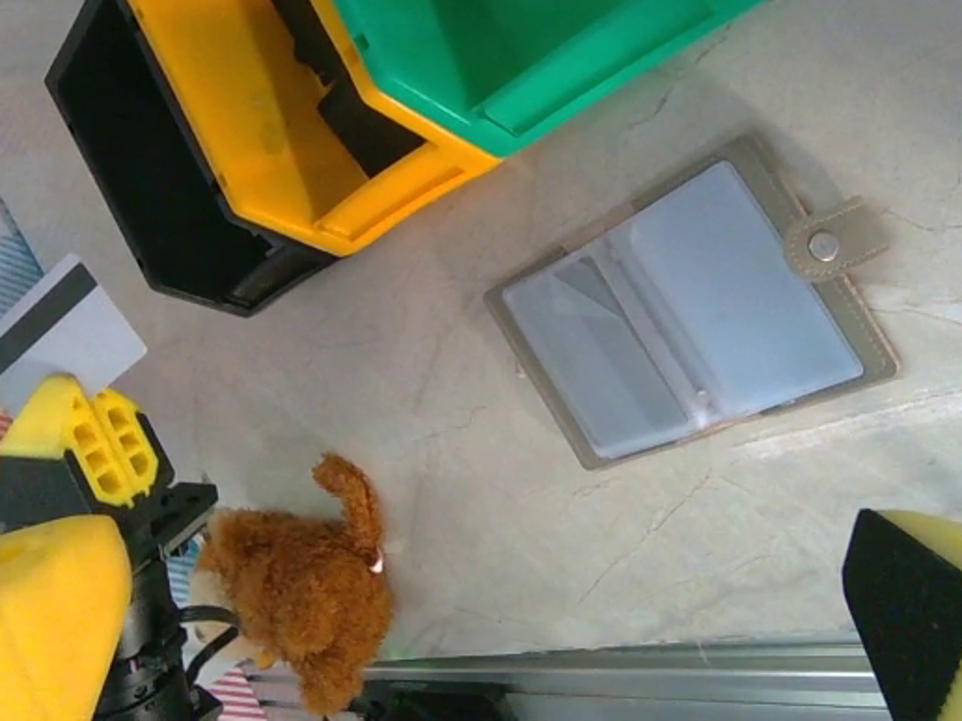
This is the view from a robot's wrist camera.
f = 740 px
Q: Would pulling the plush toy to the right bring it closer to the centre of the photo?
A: yes
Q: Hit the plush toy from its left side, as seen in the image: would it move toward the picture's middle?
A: yes
